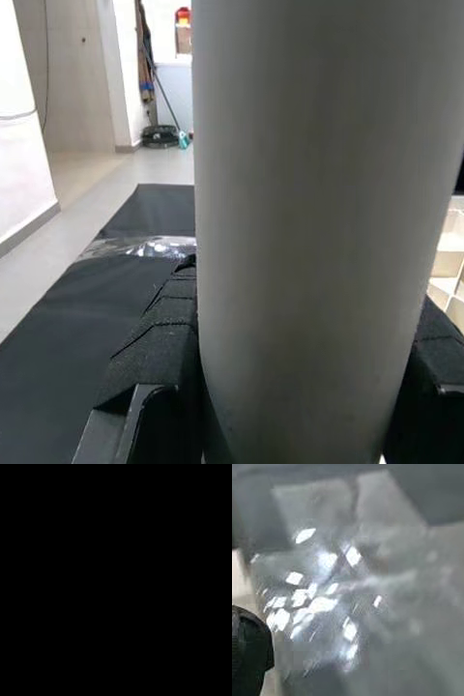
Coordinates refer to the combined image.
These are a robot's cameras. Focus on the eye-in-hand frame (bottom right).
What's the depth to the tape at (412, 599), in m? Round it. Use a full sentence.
From the lens, the tape at (412, 599) is about 0.18 m away.
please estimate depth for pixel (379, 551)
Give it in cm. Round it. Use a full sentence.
In camera coordinates, pixel (379, 551) has a depth of 20 cm.
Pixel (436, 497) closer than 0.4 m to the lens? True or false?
true
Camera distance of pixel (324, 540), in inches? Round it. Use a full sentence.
The camera sees pixel (324, 540) at a depth of 8 in.
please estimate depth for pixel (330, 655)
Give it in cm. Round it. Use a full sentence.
The distance from the camera to pixel (330, 655) is 16 cm.
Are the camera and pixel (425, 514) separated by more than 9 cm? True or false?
true
